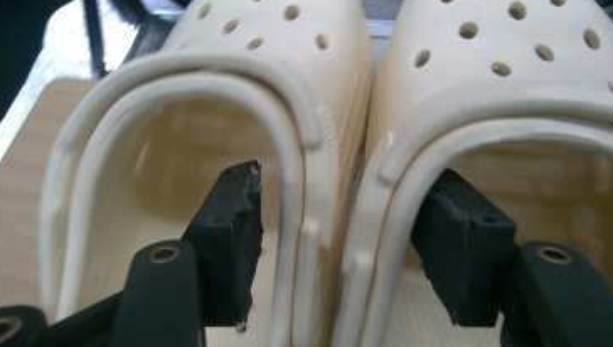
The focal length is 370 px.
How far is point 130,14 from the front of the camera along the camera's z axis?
127.7 centimetres

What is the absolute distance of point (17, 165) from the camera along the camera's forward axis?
0.431 metres

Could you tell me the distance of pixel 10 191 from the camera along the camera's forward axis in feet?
1.371

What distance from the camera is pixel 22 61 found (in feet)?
3.659

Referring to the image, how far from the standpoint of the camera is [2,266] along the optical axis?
380 millimetres

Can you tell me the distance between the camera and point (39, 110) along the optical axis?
0.462 meters

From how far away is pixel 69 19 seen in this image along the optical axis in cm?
127.8

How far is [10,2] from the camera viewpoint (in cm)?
105.1
